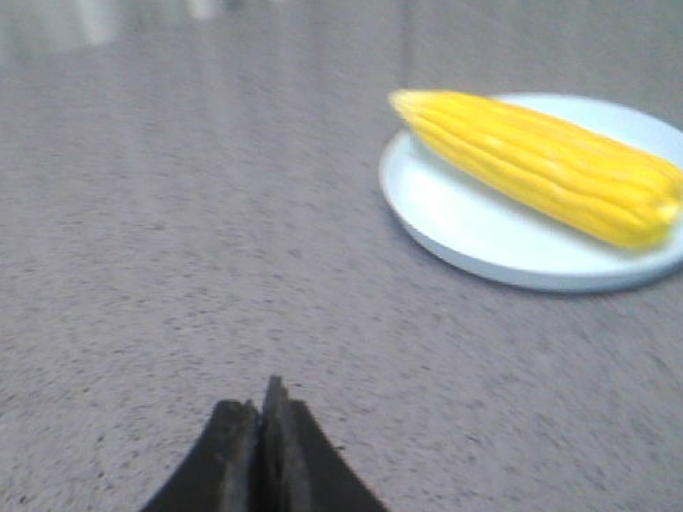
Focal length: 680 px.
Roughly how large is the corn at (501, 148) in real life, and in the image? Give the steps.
True size ≈ 17.9 cm
Endpoints: (394, 107), (678, 217)
Apparent size = sqrt((678 - 394)^2 + (217 - 107)^2) = 305 px
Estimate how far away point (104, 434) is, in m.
0.315
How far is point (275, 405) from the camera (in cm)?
11.8
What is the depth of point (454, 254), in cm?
36.1
